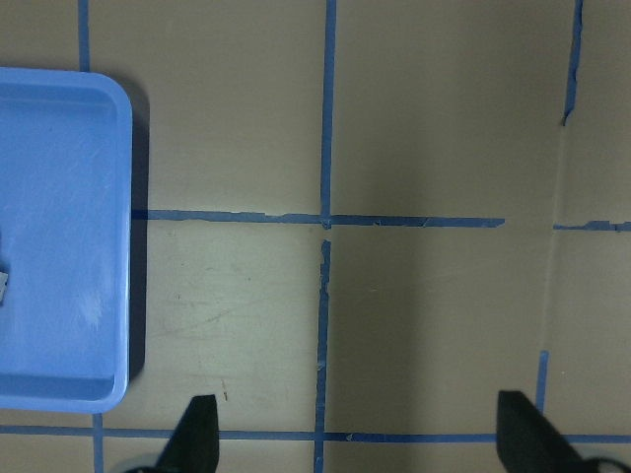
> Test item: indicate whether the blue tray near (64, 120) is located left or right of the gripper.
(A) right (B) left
B
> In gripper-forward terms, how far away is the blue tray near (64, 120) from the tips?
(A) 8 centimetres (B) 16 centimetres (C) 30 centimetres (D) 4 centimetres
C
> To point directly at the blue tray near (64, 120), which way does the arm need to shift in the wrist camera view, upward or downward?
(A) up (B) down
A
